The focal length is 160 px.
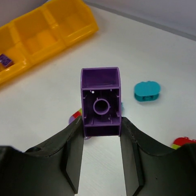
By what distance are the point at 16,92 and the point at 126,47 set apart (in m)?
0.366

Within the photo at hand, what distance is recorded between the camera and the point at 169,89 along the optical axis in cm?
40.3

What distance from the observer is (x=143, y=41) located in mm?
489

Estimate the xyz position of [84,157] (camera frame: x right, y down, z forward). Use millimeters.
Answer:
(-31, 136, 371)

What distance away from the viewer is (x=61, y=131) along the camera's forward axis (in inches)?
4.21

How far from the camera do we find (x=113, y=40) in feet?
1.693

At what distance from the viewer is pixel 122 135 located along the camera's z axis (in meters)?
0.124

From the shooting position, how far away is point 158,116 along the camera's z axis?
37.8 cm

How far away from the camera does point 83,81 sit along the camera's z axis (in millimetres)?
137

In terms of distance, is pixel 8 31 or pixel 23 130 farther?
pixel 8 31

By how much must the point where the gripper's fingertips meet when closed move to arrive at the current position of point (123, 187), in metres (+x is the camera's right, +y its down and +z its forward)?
(0.049, 0.165, 0.178)

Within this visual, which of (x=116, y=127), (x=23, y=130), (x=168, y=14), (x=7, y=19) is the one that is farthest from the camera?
(x=7, y=19)

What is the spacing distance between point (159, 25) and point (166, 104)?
0.286 metres

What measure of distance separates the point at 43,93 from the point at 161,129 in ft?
1.099

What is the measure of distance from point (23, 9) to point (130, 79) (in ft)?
1.843

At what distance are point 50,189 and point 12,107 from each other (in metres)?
0.471

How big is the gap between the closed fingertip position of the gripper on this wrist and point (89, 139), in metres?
0.252

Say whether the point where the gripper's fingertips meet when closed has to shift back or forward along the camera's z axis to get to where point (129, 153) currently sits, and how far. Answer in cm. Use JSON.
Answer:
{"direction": "back", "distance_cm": 5.8}

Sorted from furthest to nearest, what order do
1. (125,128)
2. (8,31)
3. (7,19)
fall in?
(7,19) → (8,31) → (125,128)

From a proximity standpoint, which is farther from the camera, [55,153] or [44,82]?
[44,82]

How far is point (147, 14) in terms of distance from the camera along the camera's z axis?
53.0 centimetres

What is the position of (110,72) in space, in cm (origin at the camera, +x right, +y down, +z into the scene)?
(1.0, -2.2, 13.9)

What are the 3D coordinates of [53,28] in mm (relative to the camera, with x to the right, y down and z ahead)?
(-132, -207, 481)

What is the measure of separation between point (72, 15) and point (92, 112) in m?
0.581

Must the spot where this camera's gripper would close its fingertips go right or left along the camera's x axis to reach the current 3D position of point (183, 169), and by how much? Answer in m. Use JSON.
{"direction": "right", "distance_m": 0.016}

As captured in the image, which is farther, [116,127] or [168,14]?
[168,14]

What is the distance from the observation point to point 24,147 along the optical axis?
1.347 feet
